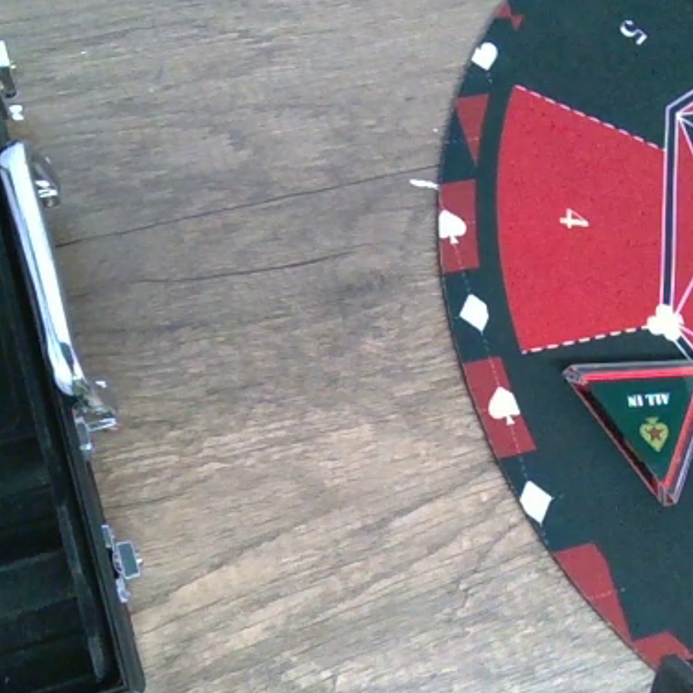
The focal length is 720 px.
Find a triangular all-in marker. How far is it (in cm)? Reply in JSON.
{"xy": [647, 404], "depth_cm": 30.5}
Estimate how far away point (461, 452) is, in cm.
29.8
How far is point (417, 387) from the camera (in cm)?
30.3
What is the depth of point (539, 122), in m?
0.34
